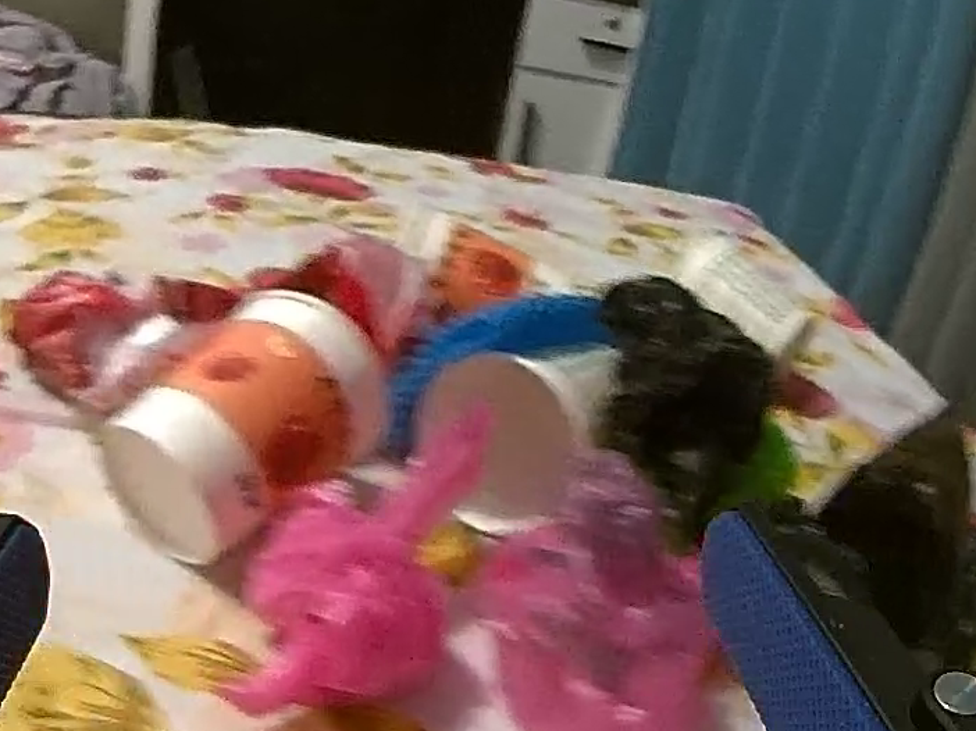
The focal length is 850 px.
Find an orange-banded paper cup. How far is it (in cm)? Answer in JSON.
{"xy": [273, 406], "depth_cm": 26.7}
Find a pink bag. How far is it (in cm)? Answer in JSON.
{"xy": [605, 645], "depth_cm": 18.1}
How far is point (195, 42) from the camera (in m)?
1.74
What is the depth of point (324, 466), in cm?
28.1
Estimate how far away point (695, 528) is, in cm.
25.3
